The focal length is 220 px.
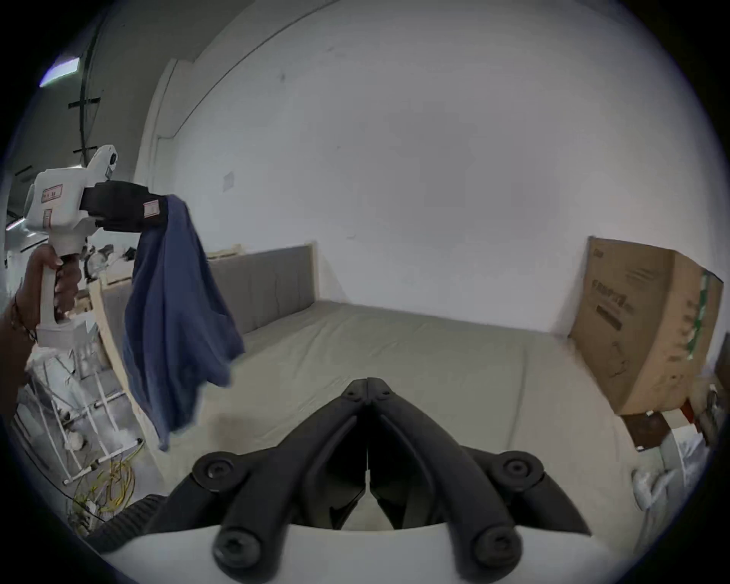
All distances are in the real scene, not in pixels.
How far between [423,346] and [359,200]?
819 millimetres

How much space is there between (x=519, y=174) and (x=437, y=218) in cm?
46.2

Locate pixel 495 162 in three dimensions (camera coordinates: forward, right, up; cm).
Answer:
(75.2, 59.9, 59.4)

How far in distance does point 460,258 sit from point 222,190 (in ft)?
7.05

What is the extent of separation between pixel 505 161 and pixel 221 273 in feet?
4.39

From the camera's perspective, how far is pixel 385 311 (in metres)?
1.16

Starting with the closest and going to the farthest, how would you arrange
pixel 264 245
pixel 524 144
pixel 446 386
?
pixel 446 386 < pixel 524 144 < pixel 264 245

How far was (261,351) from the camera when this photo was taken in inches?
29.53

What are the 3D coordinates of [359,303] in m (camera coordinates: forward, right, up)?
(1.272, -0.032, -0.068)

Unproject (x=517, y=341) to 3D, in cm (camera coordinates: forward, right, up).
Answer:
(76.6, 65.8, -21.0)

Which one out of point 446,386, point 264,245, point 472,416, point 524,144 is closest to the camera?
point 472,416

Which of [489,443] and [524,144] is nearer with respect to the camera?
[489,443]

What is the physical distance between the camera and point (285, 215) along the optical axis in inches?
53.83

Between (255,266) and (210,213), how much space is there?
1.63 m

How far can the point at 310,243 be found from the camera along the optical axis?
129.2 centimetres

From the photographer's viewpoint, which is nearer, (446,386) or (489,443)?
(489,443)

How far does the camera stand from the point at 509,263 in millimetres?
849

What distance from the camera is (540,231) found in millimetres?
743

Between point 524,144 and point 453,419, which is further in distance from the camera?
point 524,144

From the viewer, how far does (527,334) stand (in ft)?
2.67

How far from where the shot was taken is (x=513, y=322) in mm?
897

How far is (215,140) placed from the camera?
1.58 m

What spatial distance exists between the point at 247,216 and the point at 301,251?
0.80m
